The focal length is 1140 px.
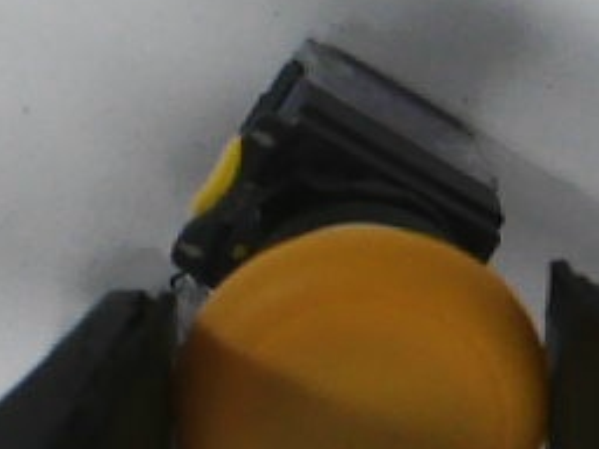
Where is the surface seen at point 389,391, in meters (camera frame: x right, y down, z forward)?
(0.009, 0.017, 0.117)

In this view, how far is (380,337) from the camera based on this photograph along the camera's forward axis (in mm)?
115

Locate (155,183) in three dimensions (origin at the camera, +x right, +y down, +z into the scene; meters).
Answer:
(-0.024, -0.007, 0.194)

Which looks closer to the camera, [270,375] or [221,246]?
[270,375]

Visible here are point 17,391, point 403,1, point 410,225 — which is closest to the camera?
point 17,391

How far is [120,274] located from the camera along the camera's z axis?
7.88 inches

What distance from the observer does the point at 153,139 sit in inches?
7.49

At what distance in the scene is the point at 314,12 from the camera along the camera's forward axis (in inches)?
7.17

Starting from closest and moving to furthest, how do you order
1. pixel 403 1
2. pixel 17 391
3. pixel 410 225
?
pixel 17 391
pixel 410 225
pixel 403 1

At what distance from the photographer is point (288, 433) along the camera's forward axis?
0.118 metres

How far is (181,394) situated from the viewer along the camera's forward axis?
0.121 m

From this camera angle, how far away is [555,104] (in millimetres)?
189

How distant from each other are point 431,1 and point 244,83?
0.033 metres

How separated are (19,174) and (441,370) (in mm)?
100

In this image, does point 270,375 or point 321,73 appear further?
point 321,73

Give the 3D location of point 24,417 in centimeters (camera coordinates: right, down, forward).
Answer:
(-2.2, 1.5, 9.5)

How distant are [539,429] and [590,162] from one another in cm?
8.3

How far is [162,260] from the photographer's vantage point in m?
0.200

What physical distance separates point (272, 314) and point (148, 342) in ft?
0.041

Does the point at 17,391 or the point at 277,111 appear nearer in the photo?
the point at 17,391

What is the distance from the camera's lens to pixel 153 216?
196 millimetres

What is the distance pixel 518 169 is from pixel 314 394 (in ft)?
0.289
